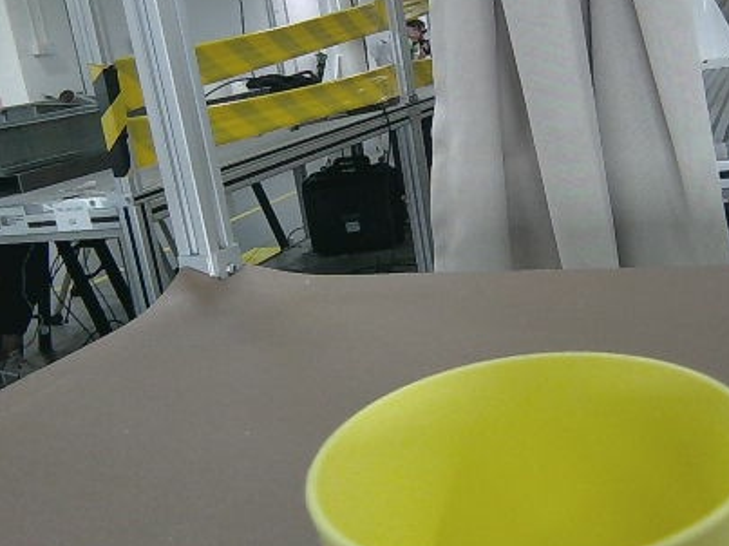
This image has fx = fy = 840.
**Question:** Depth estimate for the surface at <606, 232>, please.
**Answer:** 99.6 centimeters

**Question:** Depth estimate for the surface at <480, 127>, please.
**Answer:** 107.8 centimeters

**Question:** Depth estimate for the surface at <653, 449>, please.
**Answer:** 16.6 centimeters

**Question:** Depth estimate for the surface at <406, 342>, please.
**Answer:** 45.7 centimeters

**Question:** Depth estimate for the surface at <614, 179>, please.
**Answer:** 100.5 centimeters

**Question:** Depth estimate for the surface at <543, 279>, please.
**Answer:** 51.3 centimeters

